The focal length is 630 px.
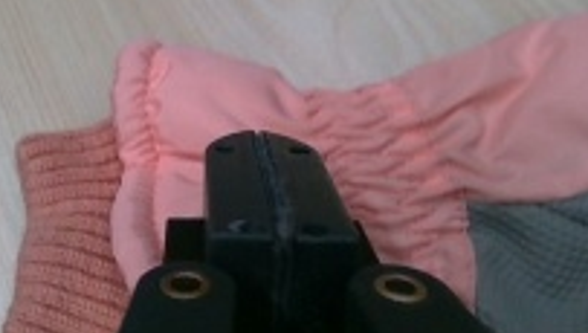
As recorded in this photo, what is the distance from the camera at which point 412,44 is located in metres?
0.181

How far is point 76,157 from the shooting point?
0.505ft

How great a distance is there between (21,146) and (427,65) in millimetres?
108

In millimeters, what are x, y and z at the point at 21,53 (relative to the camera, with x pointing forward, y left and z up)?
(175, 80, 33)

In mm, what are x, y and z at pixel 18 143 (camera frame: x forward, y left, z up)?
(161, 74, 6)

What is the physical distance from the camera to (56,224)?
0.147 meters

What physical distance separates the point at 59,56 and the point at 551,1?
0.465ft

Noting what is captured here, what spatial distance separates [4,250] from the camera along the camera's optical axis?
0.151 metres

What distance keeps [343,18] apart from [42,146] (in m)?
0.092

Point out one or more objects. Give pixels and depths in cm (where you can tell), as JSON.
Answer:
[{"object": "pink fabric", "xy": [233, 117]}, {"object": "ribbed cuff", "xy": [65, 253], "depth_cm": 14.1}]

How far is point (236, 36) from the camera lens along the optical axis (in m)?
0.181

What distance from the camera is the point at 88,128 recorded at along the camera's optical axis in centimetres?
16.1

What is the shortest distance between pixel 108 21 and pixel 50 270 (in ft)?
0.258

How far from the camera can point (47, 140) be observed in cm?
15.7

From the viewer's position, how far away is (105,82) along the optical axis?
0.173 metres
